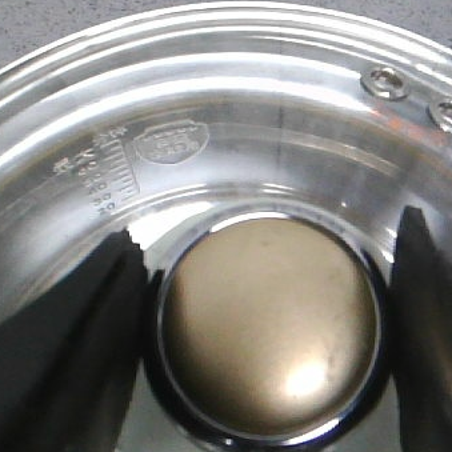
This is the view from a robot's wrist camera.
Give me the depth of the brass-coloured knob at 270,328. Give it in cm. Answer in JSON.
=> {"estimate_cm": 10.5}
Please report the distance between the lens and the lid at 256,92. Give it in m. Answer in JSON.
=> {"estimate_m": 0.162}
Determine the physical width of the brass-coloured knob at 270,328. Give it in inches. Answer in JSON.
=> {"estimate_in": 1.4}
